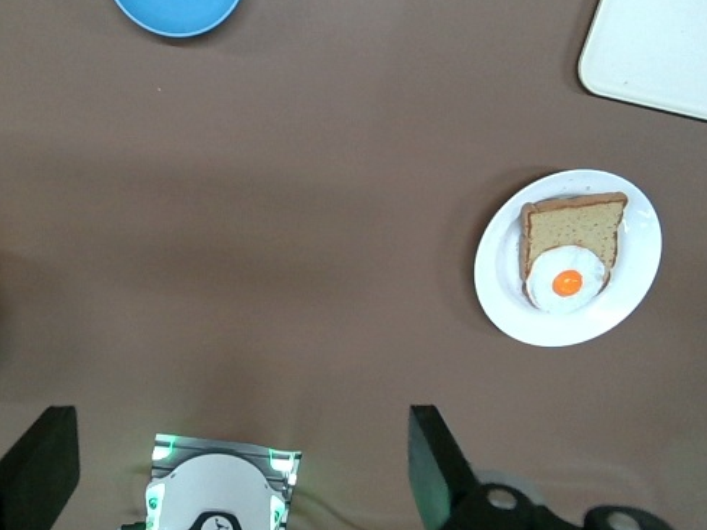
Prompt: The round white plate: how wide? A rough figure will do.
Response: approximately 9 inches

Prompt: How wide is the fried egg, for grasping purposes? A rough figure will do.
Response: approximately 4 inches

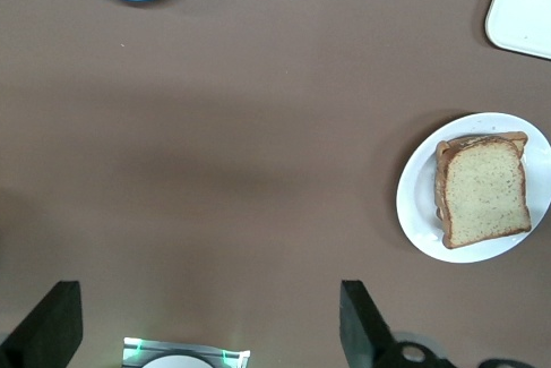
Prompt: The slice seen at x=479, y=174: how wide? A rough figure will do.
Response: approximately 4 inches

